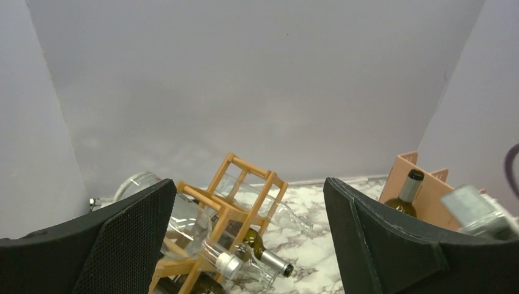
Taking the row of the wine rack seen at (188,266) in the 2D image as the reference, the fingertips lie above it.
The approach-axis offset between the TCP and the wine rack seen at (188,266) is 2.0 inches.
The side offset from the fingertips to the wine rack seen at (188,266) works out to 4.4 inches left.
